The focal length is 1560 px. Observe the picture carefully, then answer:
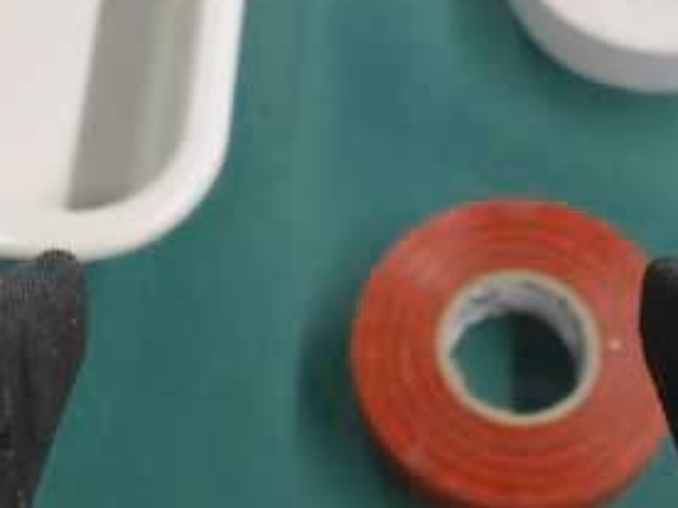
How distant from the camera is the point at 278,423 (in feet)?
1.189

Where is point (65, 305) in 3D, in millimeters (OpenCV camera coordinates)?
(-27, 5, 157)

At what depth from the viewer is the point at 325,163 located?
1.280ft

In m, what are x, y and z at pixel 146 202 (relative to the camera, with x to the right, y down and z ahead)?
(-0.042, -0.011, 0.338)

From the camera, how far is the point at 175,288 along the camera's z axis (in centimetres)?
37.6

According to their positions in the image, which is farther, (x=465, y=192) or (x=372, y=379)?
(x=465, y=192)

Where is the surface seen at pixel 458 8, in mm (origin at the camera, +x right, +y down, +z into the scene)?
(31, -65, 409)

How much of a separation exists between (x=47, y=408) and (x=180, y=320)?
219mm

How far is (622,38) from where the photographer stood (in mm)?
384

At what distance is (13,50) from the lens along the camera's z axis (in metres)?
0.401

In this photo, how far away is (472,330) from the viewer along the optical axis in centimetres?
37.1

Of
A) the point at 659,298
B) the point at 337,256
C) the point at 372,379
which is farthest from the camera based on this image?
the point at 337,256

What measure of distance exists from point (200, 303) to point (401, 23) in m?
0.093

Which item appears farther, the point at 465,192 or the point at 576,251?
the point at 465,192

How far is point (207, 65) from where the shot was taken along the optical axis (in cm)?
35.4

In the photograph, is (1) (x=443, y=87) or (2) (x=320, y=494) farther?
(1) (x=443, y=87)

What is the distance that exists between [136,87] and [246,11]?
3.7cm

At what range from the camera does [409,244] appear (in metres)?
0.360

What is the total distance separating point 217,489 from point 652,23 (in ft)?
0.511

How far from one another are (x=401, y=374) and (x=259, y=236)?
0.186 feet

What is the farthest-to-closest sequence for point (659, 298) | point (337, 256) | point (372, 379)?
point (337, 256) > point (372, 379) > point (659, 298)

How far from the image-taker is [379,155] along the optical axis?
39.1 centimetres

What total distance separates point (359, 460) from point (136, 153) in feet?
0.311
